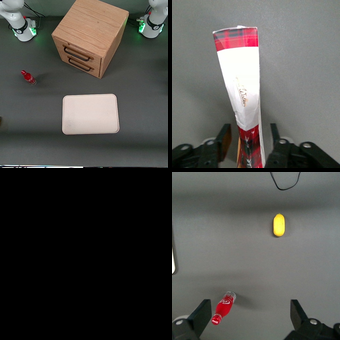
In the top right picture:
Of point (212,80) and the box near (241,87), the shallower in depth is the box near (241,87).
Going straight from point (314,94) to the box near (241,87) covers 156 millimetres.
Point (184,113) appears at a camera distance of 242 millimetres.
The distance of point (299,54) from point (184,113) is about 224 millimetres.
